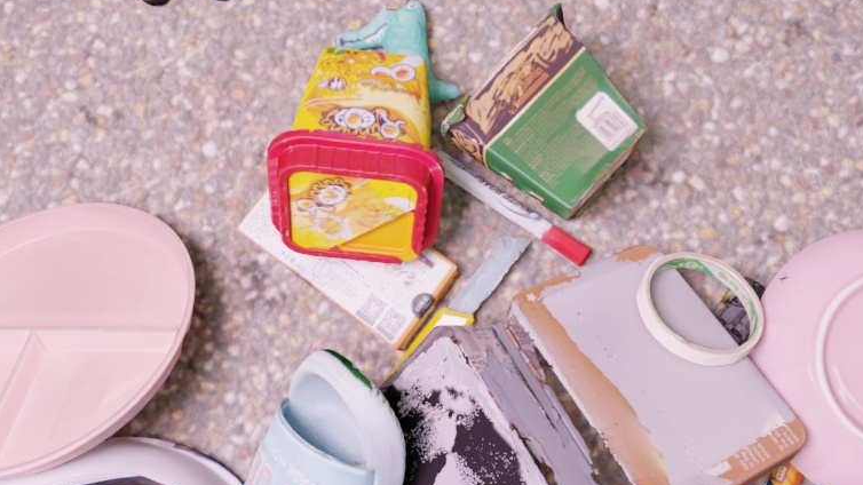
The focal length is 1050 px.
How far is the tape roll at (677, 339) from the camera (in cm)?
70.1
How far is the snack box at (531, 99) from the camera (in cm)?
74.1
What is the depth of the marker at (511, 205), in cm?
78.0
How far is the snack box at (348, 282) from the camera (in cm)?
77.5
